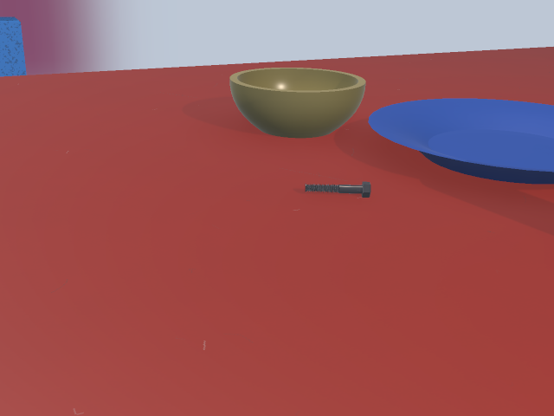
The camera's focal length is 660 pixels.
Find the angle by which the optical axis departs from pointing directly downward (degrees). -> about 69°
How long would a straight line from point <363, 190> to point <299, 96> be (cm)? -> about 8.9 centimetres
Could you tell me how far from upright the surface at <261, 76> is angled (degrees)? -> about 5°
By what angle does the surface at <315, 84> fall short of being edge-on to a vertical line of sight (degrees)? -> about 15°
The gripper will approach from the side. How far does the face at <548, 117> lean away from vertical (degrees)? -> about 73°
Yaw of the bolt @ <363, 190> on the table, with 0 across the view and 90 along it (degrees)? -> about 2°
